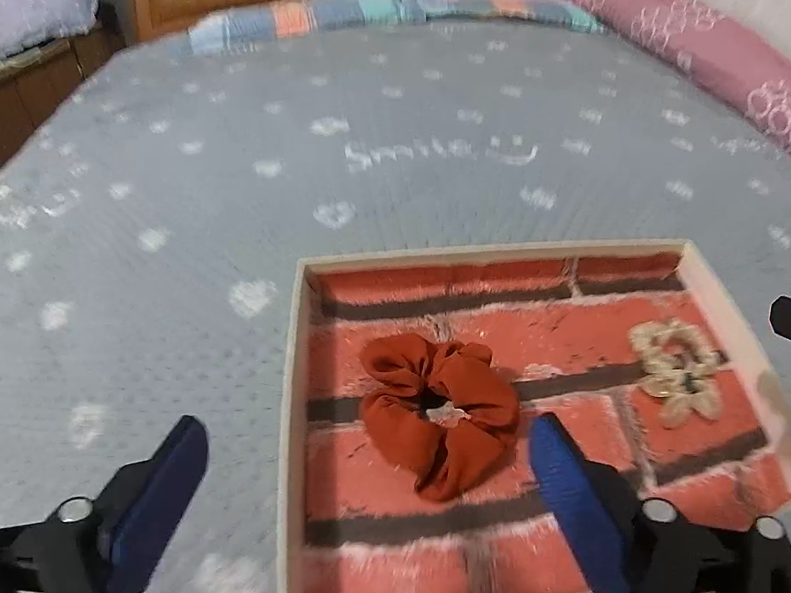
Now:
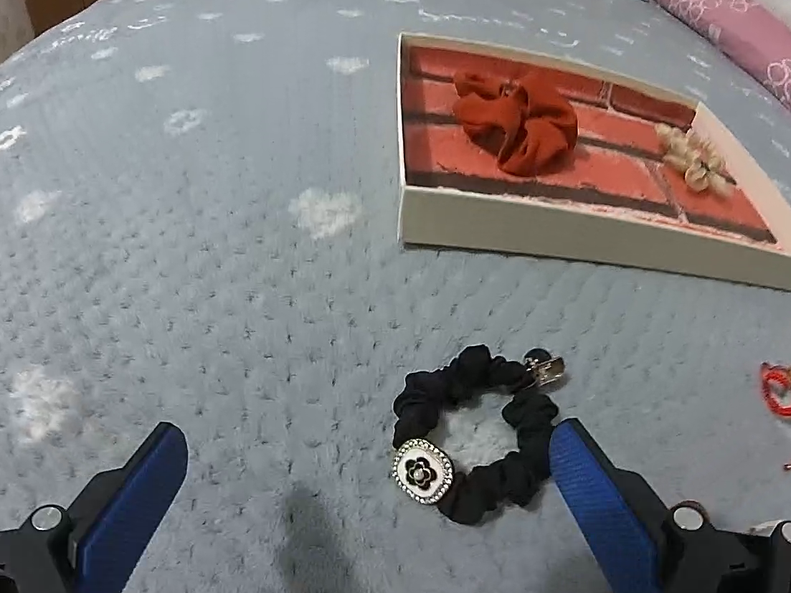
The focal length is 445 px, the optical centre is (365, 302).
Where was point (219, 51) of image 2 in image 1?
[121, 274]
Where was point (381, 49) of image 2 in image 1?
[294, 251]
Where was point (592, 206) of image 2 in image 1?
[530, 522]
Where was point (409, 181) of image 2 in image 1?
[312, 539]
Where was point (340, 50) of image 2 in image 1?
[247, 263]
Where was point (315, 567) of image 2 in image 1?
out of view
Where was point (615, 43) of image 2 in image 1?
[580, 131]
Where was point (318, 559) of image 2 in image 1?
out of view
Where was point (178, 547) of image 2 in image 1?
out of view
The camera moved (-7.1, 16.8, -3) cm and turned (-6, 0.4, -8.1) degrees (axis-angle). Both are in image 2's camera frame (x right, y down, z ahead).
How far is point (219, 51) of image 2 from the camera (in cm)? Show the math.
Match in image 1: (121, 274)
Lens distortion: too large to triangulate
Depth by eye ≈ 40.0 cm
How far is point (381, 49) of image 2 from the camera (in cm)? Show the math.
Match in image 1: (294, 251)
Lens distortion: too large to triangulate
Depth by eye ≈ 40.5 cm
